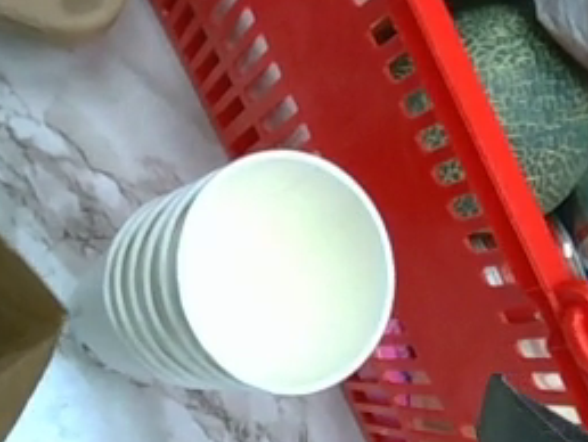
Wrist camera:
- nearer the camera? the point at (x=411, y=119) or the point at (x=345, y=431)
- The point at (x=411, y=119).
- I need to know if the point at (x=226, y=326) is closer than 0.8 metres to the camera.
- Yes.
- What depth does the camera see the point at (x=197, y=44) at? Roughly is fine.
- 0.51 metres.
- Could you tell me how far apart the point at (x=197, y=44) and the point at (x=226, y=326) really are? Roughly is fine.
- 0.25 metres.
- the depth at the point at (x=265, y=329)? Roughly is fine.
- 0.32 metres.
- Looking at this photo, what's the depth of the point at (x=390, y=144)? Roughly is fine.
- 0.39 metres.
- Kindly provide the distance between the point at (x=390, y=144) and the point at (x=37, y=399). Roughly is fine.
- 0.23 metres.
